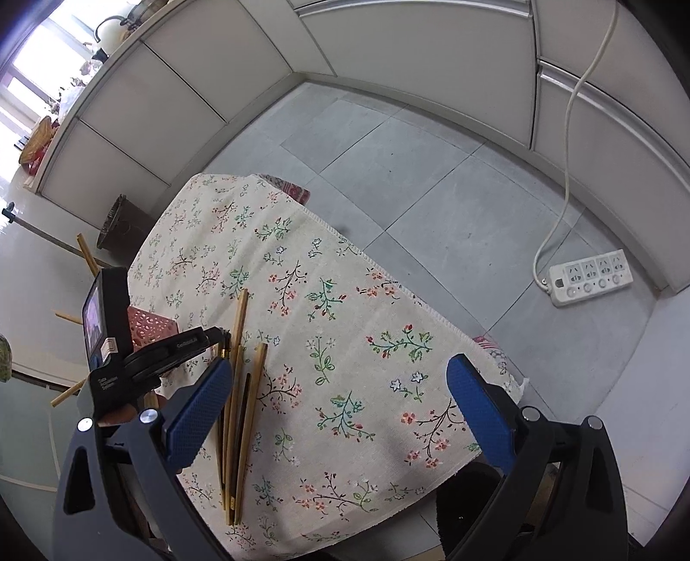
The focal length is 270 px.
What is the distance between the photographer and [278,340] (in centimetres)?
26.2

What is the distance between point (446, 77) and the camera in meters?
0.41

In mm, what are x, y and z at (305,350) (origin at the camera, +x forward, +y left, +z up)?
(247, 33, -62)

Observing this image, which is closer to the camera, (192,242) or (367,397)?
(367,397)

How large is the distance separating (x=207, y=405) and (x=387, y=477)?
16.8 centimetres

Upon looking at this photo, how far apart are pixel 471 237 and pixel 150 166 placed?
4.219 feet

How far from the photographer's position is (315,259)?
0.27 m

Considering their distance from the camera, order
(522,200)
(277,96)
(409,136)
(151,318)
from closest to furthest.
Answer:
(151,318)
(522,200)
(409,136)
(277,96)

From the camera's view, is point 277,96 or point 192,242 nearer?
point 192,242

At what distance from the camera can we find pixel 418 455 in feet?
0.56

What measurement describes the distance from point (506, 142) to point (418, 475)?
62.3 centimetres

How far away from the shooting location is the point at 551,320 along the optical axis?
36.2 cm

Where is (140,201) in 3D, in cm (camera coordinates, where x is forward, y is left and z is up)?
(97.0, 96.9, 40.5)

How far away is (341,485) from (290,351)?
139mm

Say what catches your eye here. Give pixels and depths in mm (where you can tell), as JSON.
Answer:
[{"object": "white power strip", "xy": [589, 276]}, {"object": "dark waste bin", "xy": [118, 225], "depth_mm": 767}]

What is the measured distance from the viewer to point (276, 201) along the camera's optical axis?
0.33 meters

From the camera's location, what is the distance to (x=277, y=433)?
0.23 metres

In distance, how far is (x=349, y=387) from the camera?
216mm
